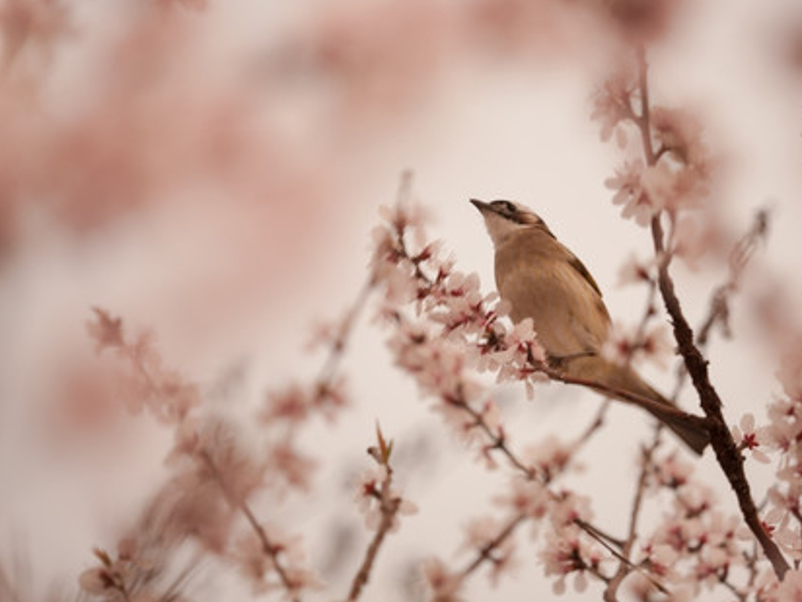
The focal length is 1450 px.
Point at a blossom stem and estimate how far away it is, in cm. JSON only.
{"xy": [699, 363], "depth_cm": 71.1}
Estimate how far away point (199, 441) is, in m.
0.734
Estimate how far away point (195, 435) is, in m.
0.737
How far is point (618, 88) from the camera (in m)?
0.724
